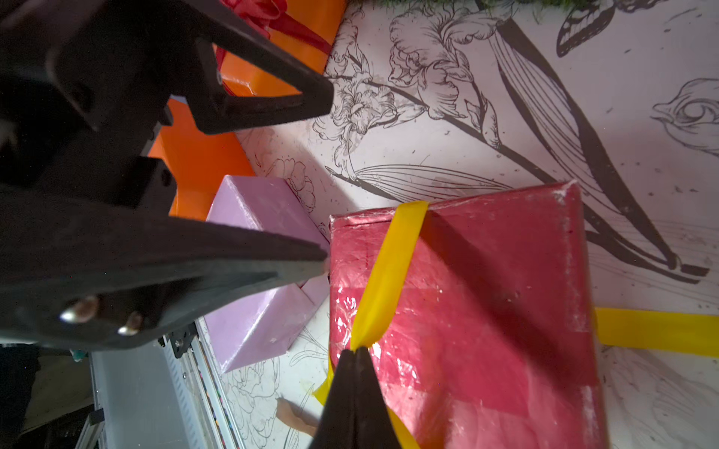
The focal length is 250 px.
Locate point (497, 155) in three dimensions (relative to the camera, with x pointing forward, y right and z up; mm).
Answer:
(189, 108, 45)

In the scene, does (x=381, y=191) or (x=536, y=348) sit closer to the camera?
(x=536, y=348)

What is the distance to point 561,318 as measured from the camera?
0.100m

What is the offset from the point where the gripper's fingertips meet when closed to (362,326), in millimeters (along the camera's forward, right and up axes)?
(6, 3, 11)

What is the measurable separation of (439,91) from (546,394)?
0.205 m

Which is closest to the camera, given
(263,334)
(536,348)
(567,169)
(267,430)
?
(536,348)

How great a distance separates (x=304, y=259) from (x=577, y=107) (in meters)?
0.201

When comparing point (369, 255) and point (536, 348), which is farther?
point (369, 255)

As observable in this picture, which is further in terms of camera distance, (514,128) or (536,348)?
(514,128)

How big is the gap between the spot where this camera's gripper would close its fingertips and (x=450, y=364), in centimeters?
5.4

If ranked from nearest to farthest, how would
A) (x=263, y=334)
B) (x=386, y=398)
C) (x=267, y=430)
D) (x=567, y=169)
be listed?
(x=386, y=398) < (x=567, y=169) < (x=263, y=334) < (x=267, y=430)

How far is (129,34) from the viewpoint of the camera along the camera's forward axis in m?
0.090

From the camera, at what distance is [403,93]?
238mm

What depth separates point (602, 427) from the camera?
0.094 meters

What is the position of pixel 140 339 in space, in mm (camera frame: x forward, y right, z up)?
(85, -71, -38)

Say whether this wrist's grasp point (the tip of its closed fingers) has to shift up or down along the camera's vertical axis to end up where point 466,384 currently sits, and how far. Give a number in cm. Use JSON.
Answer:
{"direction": "down", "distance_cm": 2.0}

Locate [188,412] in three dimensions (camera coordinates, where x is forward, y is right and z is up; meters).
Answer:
(0.410, -0.266, -0.292)

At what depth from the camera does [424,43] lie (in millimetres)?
229

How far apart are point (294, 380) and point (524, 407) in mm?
249

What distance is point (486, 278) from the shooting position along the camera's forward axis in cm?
11.6

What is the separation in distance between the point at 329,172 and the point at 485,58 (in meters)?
0.170

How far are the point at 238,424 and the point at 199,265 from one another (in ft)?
1.283

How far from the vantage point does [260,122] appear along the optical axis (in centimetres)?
13.6

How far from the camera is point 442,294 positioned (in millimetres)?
125

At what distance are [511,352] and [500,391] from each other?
0.055 feet

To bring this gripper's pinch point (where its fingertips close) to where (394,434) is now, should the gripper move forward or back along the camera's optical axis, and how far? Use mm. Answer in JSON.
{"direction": "back", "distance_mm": 36}

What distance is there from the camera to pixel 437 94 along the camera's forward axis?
0.219 meters
